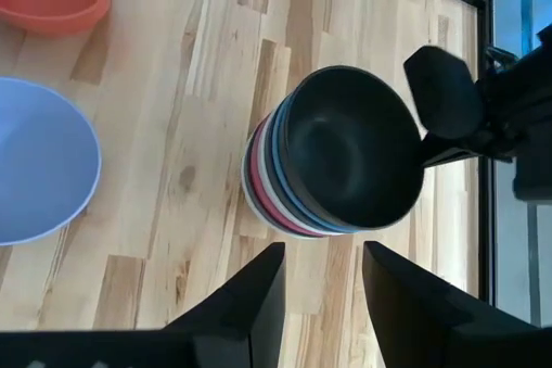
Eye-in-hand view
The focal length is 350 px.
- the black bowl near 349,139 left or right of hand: Right.
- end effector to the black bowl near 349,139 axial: 28.2 centimetres.
